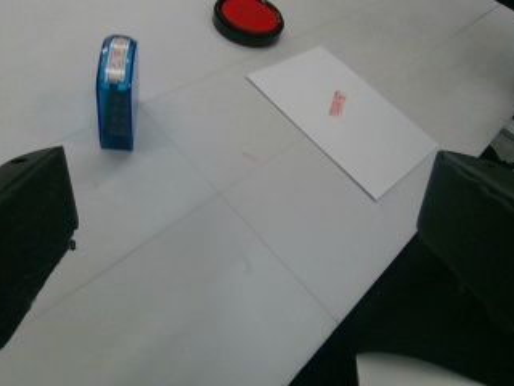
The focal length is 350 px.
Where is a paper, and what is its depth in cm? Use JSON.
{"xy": [363, 132], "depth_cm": 29.3}
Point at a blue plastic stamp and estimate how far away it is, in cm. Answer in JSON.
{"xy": [116, 84], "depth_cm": 19.5}
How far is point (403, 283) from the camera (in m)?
0.233
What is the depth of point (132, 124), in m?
0.218
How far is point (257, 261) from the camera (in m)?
0.212
